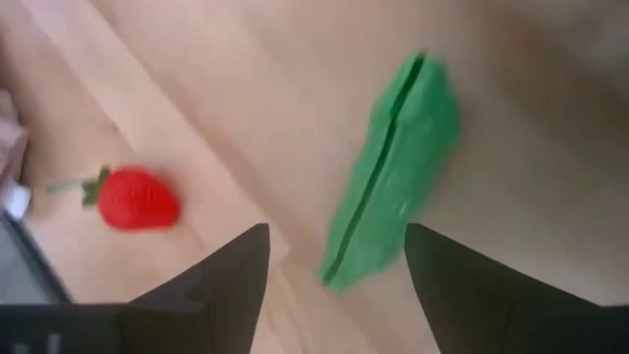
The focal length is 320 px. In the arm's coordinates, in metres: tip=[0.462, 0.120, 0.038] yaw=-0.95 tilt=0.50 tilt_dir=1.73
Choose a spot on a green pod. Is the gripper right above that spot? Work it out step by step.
Green pod: at (393, 167)
Going straight down, the gripper lands at: (357, 221)
Offset right in the picture ≈ 0.012 m
Offset up in the picture ≈ 0.021 m
Picture right, in the arm's axes = (cos(yaw), sin(yaw)) = (cos(-0.95), sin(-0.95)) = (0.582, -0.813)
Picture up, in the arm's axes = (-sin(yaw), cos(yaw)) = (0.813, 0.582)
Move = offset right · picture right + offset up · picture up = 0.012 · (0.582, -0.813) + 0.021 · (0.813, 0.582) = (0.024, 0.002) m
Goal = tip + move = (0.462, 0.120) + (0.024, 0.002) = (0.486, 0.122) m
Length of the move = √(0.024² + 0.002²) = 0.024 m
Lined up (within 0.02 m)? 0.024 ≥ 0.02, so no
